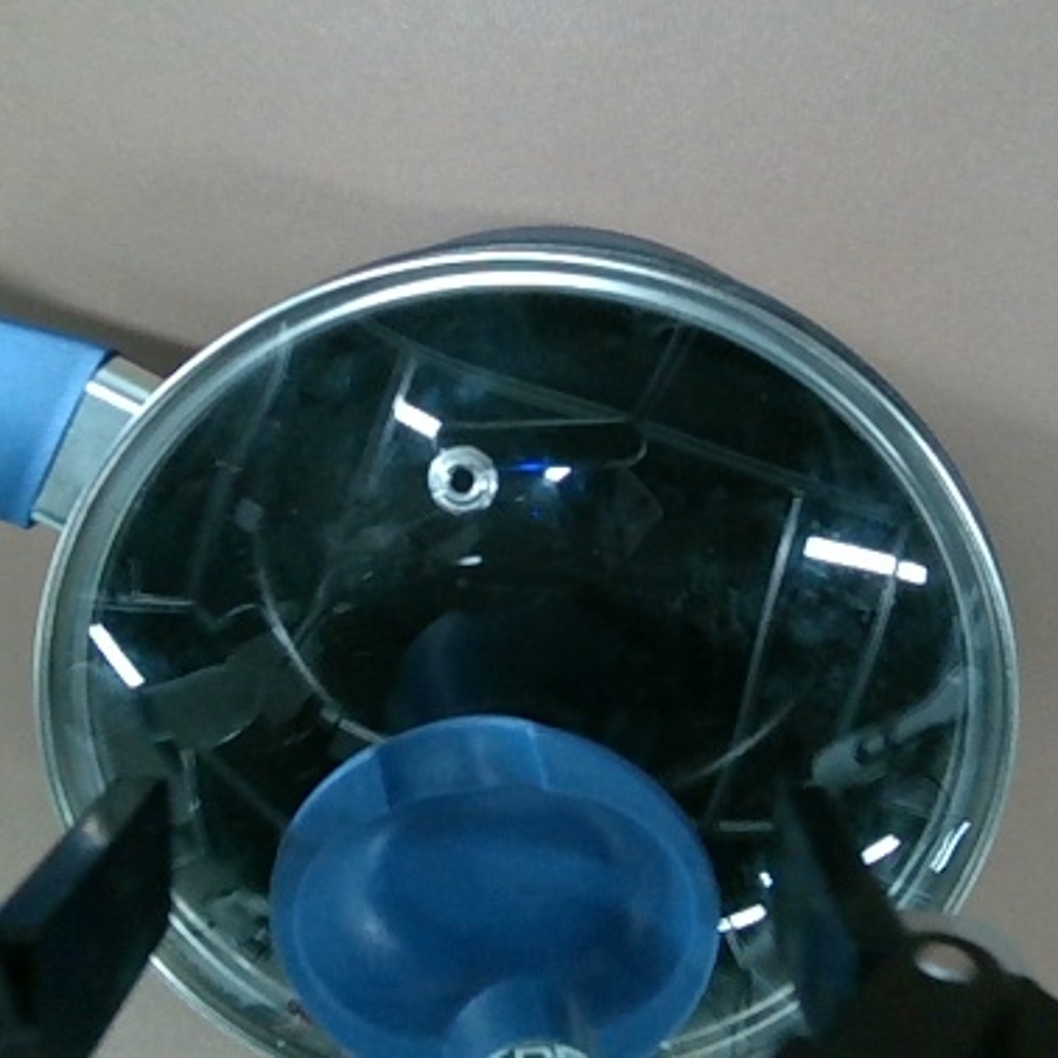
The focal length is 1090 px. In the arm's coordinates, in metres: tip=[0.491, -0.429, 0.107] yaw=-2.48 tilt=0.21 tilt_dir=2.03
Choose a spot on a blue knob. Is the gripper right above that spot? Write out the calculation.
Blue knob: at (491, 877)
Going straight down, the gripper lands at: (475, 808)
Error right in the picture ~ 0.004 m
Error up in the picture ~ 0.002 m
Picture right, in the arm's axes = (cos(yaw), sin(yaw)) = (cos(-2.48), sin(-2.48)) = (-0.789, -0.614)
Picture up, in the arm's axes = (-sin(yaw), cos(yaw)) = (0.614, -0.789)
Move = error right * picture right + error up * picture up = 0.004 * (-0.789, -0.614) + 0.002 * (0.614, -0.789) = (-0.002, -0.004) m
Goal = tip + move = (0.491, -0.429) + (-0.002, -0.004) = (0.489, -0.433) m
Length of the move = sqrt((-0.002)**2 + (-0.004)**2) = 0.004 m
Lined up (within 0.02 m)? 0.004 < 0.02, so yes
